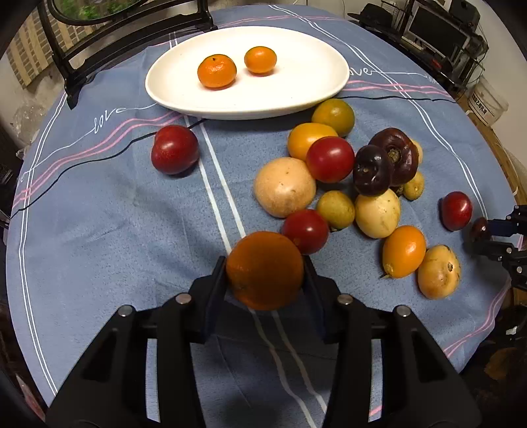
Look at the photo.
Q: Does the orange at (x=264, y=263) have a width below 2 cm?
1) No
2) Yes
A: 1
Q: Considering only the vertical axis of the image, is the orange at (x=264, y=263) down or up from the white plate at (x=310, y=71)?
1) up
2) down
A: 2
Q: To reach the white plate at (x=310, y=71), which is stationary, would the orange at (x=264, y=263) move closer to the camera or farther from the camera?
1) closer
2) farther
A: 2
